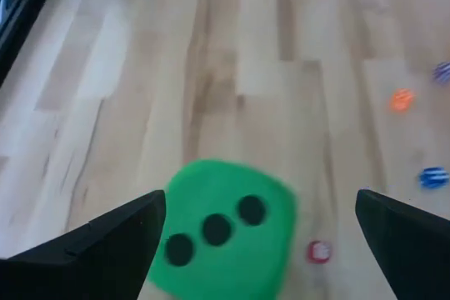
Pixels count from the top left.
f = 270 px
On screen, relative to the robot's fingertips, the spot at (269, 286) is lower.
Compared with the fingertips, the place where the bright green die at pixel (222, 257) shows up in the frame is lower.
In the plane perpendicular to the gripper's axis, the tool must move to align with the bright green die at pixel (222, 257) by 1.8 cm left and 4.2 cm down.
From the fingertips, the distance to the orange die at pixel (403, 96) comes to 21.1 cm.
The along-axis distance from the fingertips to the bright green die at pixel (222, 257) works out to 1.4 cm.
